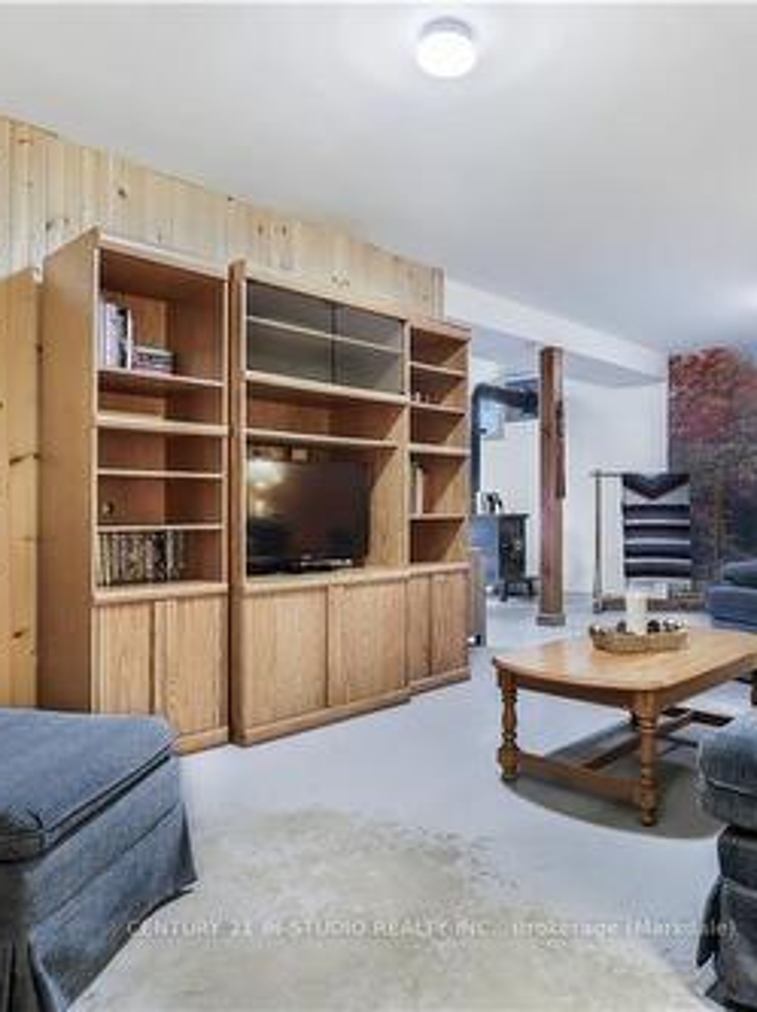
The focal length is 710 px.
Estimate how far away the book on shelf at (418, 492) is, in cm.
435.2
